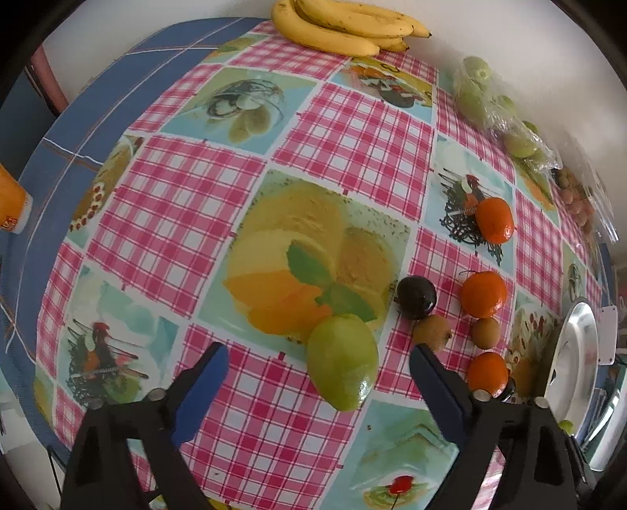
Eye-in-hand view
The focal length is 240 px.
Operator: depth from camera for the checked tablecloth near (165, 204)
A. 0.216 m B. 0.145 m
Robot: B.
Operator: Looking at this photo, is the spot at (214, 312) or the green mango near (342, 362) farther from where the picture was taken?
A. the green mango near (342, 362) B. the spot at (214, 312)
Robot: B.
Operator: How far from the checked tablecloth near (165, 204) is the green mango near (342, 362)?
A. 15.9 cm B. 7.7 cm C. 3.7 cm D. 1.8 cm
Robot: A.
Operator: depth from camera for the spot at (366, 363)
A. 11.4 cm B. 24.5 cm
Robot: A.
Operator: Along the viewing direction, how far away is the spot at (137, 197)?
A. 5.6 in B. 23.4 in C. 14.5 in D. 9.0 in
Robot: A.
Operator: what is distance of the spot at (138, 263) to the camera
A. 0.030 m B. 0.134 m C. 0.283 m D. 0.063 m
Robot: B.
